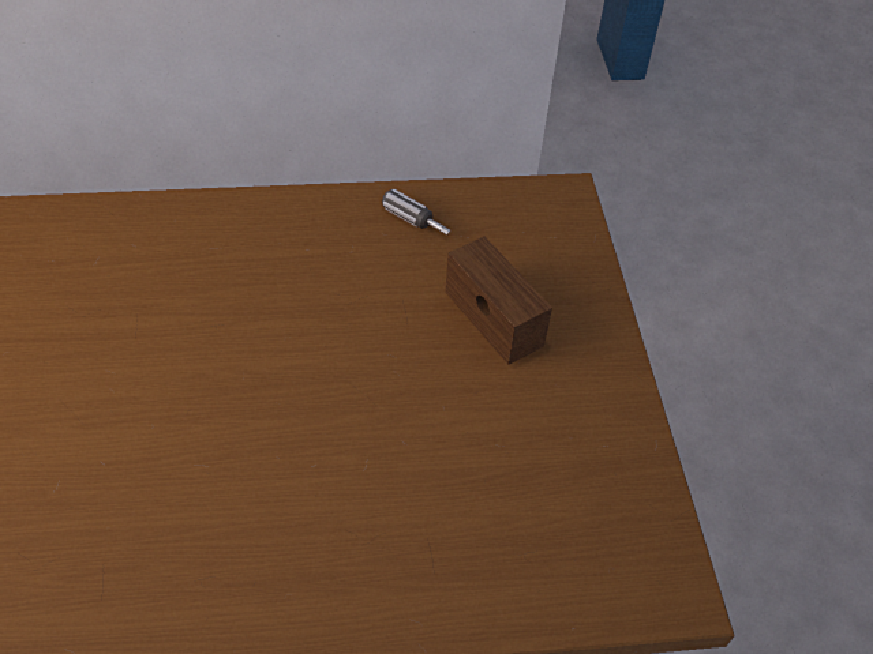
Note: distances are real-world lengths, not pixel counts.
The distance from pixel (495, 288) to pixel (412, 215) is 180 millimetres.
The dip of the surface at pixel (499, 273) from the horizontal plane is 0 deg.
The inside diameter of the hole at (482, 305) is 24 millimetres.
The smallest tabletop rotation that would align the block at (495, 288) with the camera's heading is 36 deg.
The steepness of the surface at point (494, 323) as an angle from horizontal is 90 deg.
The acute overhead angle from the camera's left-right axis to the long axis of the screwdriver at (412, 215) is 37 deg.
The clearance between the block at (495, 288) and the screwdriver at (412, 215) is 64 millimetres.
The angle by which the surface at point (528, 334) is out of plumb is 0 deg.
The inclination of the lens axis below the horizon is 51 deg.
